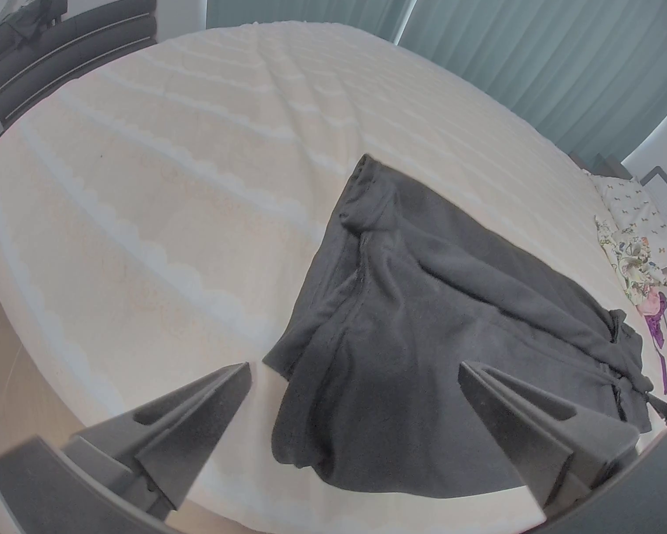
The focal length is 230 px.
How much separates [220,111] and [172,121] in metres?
0.052

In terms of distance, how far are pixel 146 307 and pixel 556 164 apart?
1.080 metres

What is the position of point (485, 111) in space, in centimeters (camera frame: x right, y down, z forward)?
(46.9, -48.6, 52.4)

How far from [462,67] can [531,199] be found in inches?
51.64

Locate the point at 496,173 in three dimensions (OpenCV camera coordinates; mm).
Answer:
(260, -150, 293)

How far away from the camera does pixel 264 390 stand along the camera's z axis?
0.103m

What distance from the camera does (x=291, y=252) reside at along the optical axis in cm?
14.3

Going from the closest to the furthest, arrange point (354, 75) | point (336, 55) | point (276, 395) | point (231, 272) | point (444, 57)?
point (276, 395) → point (231, 272) → point (354, 75) → point (336, 55) → point (444, 57)

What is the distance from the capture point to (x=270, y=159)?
18.0 cm

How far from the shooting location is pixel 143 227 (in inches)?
4.92

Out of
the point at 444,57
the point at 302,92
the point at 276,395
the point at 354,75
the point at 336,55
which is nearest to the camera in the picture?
the point at 276,395

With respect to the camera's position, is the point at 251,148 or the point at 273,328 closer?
the point at 273,328

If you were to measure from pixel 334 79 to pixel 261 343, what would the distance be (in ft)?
1.281

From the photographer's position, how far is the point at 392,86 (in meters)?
0.361

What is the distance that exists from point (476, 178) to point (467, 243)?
15.3 cm

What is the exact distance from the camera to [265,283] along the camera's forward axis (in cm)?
13.0

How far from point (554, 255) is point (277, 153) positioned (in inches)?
14.64

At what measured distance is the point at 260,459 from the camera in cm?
8.6

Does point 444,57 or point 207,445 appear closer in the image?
point 207,445

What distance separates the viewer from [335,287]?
0.131 metres

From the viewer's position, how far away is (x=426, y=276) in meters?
0.142

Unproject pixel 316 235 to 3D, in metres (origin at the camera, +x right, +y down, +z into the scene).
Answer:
(-0.012, -0.021, 0.154)
